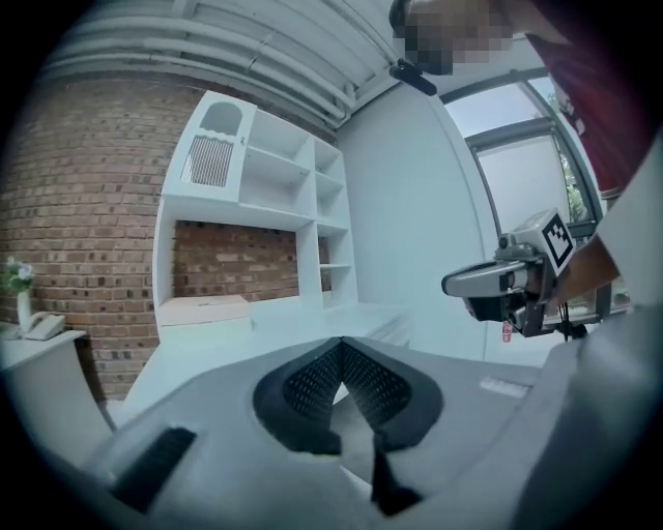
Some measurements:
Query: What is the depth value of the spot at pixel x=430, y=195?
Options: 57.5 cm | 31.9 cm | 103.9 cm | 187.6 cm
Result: 103.9 cm
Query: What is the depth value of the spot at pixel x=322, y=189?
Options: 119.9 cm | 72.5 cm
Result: 119.9 cm
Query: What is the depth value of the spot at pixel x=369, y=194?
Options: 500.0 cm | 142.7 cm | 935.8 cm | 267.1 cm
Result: 142.7 cm
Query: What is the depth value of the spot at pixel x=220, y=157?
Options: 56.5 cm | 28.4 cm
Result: 56.5 cm
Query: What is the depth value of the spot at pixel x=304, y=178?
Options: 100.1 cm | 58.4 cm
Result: 100.1 cm
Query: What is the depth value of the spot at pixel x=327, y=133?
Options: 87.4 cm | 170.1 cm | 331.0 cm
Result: 170.1 cm
